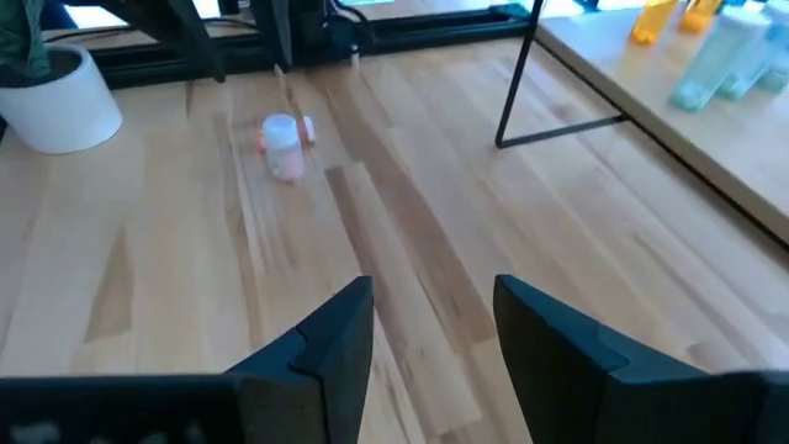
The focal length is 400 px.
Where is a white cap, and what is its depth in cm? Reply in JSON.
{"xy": [280, 128], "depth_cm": 37.9}
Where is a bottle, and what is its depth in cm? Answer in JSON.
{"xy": [741, 25], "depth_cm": 23.7}
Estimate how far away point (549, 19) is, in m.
0.368
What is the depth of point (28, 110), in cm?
38.3
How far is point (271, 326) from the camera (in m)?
0.312
